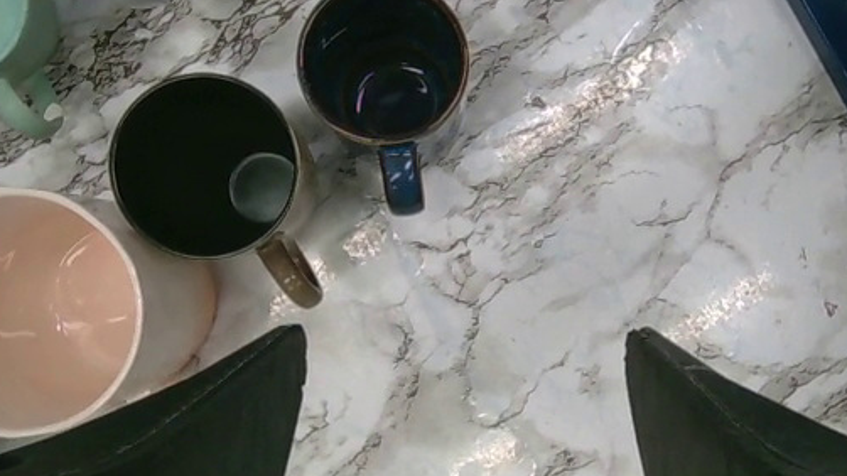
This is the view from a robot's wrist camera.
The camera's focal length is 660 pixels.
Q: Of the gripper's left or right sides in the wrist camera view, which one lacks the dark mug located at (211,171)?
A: right
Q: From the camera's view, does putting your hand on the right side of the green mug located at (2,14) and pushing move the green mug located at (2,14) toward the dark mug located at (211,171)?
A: no
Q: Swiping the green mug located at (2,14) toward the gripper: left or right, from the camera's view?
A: right
